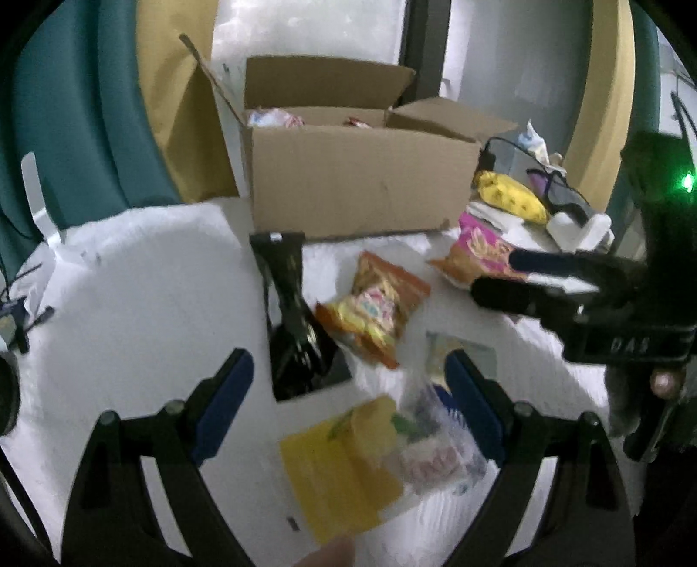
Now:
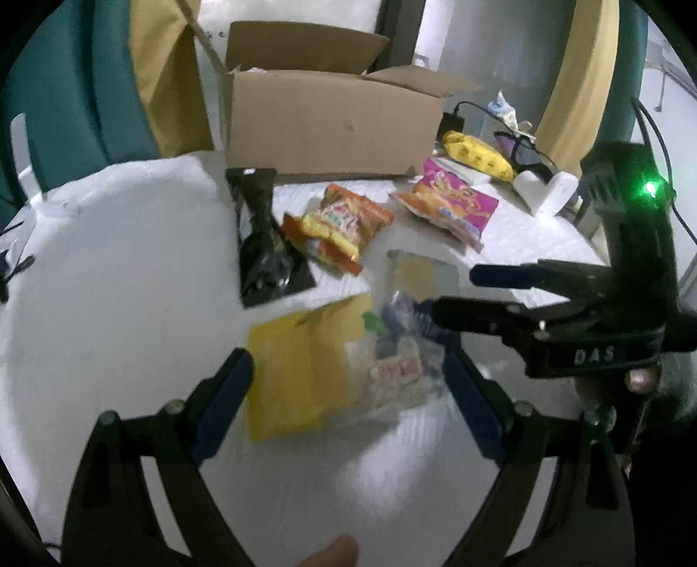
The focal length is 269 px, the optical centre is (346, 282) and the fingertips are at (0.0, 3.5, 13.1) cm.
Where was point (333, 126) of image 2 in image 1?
[365, 184]
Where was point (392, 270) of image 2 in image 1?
[429, 358]
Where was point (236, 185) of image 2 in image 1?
[263, 255]
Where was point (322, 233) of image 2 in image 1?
[357, 326]
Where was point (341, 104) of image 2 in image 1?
[374, 159]
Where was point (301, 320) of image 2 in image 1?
[334, 429]
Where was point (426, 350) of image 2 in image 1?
[462, 441]
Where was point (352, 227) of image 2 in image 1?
[388, 314]
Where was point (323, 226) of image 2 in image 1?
[358, 317]
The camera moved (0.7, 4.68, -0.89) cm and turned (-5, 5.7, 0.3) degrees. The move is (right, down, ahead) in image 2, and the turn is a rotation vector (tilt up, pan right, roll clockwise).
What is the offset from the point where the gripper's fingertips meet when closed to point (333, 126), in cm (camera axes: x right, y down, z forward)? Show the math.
Match in image 1: (365, 184)
Lens distortion: too large to triangulate
Estimated depth ≈ 24.4 cm
Right of the camera ≈ -1.3 cm
Down from the camera ≈ -16.1 cm
From the fingertips = (right, down, depth) - fingertips = (-1.3, -16.1, 24.4) - (0.0, 3.5, 13.1) = (-1.3, -19.6, 11.3) cm
If I closed now, would that point be between the fingertips? no
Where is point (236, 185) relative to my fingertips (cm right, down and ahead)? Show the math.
Match in image 1: (263, 255)
Lens distortion: too large to triangulate
Estimated depth ≈ 21.9 cm
Right of the camera ≈ -10.0 cm
Down from the camera ≈ -8.9 cm
From the fingertips = (right, down, depth) - fingertips = (-10.0, -8.9, 21.9) - (0.0, 3.5, 13.1) = (-10.0, -12.4, 8.8) cm
If I closed now, would that point be between the fingertips? no
